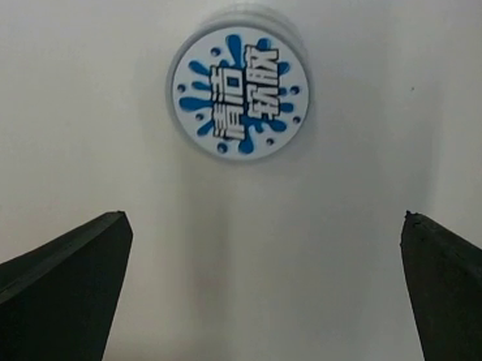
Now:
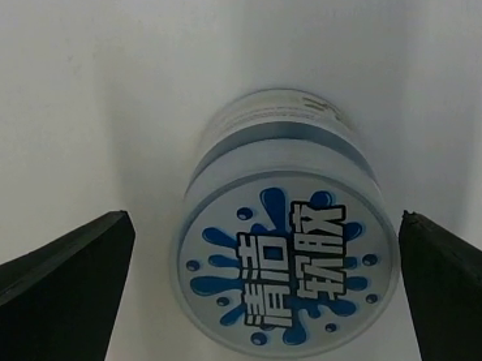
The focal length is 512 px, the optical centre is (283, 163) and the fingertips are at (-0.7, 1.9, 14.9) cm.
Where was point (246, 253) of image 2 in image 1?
[215, 81]
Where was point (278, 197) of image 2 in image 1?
[236, 40]
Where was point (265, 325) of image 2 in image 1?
[226, 137]
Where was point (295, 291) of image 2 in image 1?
[246, 111]
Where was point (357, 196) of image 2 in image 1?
[286, 44]
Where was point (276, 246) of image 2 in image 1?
[235, 77]
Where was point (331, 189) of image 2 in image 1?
[270, 37]
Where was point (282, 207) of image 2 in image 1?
[239, 48]
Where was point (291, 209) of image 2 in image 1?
[244, 50]
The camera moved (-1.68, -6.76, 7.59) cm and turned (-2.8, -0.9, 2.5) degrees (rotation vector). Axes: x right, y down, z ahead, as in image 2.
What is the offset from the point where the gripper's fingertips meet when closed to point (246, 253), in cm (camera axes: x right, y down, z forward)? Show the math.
Match in image 1: (215, 81)
Lens distortion: small
Corrected for the turn = (215, 81) rotated by (2.8, 0.9, -2.5) degrees = (219, 58)
Shift in y = 58 - 253 = -195 px
Pixels from centre = 58 - 163 = -105 px
Depth = (focal length × move down - pixels from centre × move ahead) / shift = (512 × (-6.76) - (-105) × 7.59) / (-195) = (-3461.12 - (-796.95)) / (-195) = -2664.17 / (-195) = 13.7 cm
Right of the camera = (x - centre x) × depth / focal length = (246 - 283) × 13.7 / 512 = -1.0 cm
Down from the camera = (y - centre y) × depth / focal length = (253 - 163) × 13.7 / 512 = 2.4 cm
Offset = (right, down, depth) - fingertips = (-1.0, 2.4, 13.7) - (-0.7, 1.9, 14.9) = (-0.3, 0.5, -1.2) cm
Between the fingers? yes
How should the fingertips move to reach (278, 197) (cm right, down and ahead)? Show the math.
Match in image 1: (236, 40)
Lens distortion: small
Corrected for the turn = (236, 40) rotated by (2.8, 0.9, -2.5) degrees = (238, 15)
Shift in y = 15 - 197 = -182 px
Pixels from centre = 15 - 163 = -148 px
Depth = (focal length × move down - pixels from centre × move ahead) / shift = (512 × (-6.76) - (-148) × 7.59) / (-182) = (-3461.12 - (-1123.32)) / (-182) = -2337.8 / (-182) = 12.8 cm
Right of the camera = (x - centre x) × depth / focal length = (278 - 283) × 12.8 / 512 = -0.1 cm
Down from the camera = (y - centre y) × depth / focal length = (197 - 163) × 12.8 / 512 = 0.9 cm
Offset = (right, down, depth) - fingertips = (-0.1, 0.9, 12.8) - (-0.7, 1.9, 14.9) = (0.6, -1.0, -2.1) cm
Between the fingers? no
